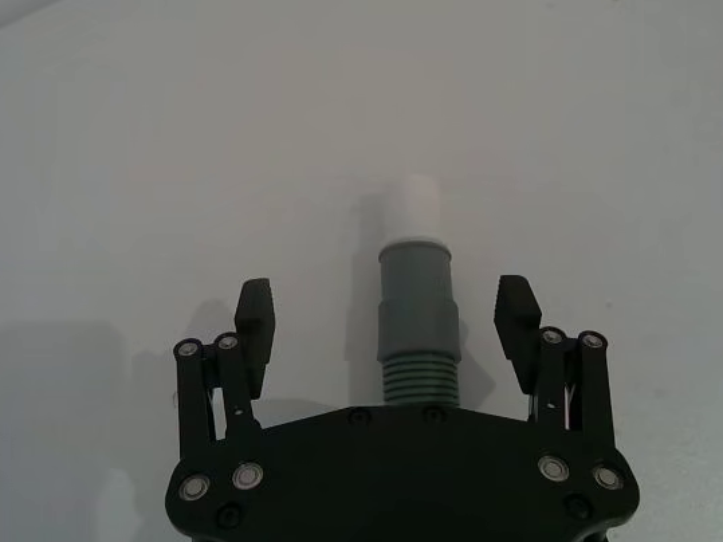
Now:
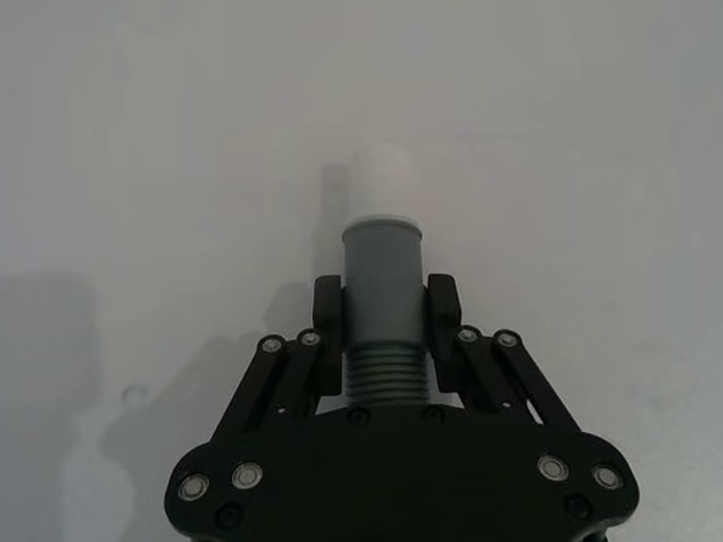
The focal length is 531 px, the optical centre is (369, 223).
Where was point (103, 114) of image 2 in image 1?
[141, 164]
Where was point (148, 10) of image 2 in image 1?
[177, 70]
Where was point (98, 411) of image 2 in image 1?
[145, 428]
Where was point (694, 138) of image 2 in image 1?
[680, 152]
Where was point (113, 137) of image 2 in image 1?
[150, 184]
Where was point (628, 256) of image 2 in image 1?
[622, 265]
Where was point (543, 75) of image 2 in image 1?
[535, 104]
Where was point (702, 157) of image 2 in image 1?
[689, 169]
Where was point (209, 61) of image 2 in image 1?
[232, 111]
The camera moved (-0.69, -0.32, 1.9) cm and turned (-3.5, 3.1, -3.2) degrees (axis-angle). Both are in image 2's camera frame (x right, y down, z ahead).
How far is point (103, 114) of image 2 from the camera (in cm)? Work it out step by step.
In image 1: (141, 164)
Lens distortion: small
With the camera's turn undone = (141, 164) rotated by (3.5, -3.1, 3.2) degrees = (108, 115)
Shift in x = 108 - 103 = 5 px, too small to triangulate
Depth by eye: about 21.1 cm
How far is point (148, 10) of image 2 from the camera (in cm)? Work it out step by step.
In image 1: (177, 70)
Lens distortion: small
With the camera's turn undone = (177, 70) rotated by (3.5, -3.1, 3.2) degrees = (150, 19)
Shift in y = 19 - 10 = 9 px, too small to triangulate
Depth by eye: about 22.6 cm
